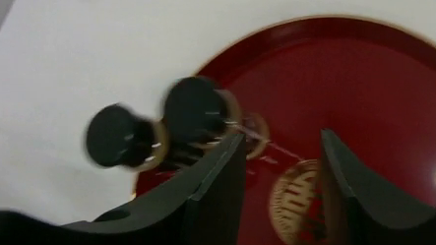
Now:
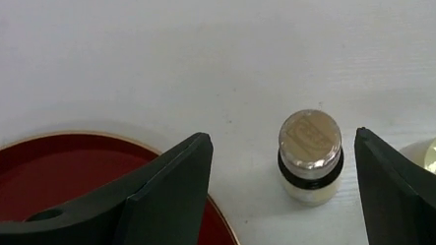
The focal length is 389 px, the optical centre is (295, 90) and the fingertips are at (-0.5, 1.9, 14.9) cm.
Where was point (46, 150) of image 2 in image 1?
[311, 31]
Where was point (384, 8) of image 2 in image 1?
out of view
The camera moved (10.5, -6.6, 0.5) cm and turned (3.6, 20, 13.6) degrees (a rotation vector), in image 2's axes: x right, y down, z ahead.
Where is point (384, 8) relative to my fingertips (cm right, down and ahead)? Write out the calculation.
Match in image 1: out of view, so can't triangulate
Depth ≈ 36.3 cm
Right of the camera = (x − centre x) × depth / focal length = (384 − 295) × 36.3 / 389 = 8.3 cm
Down from the camera = (y − centre y) × depth / focal length = (8 − 90) × 36.3 / 389 = -7.7 cm
From the fingertips = (right, down, depth) − fingertips = (8.3, -7.7, 36.3) − (-0.5, 1.9, 14.9) = (8.8, -9.6, 21.4) cm
Between the fingers? no
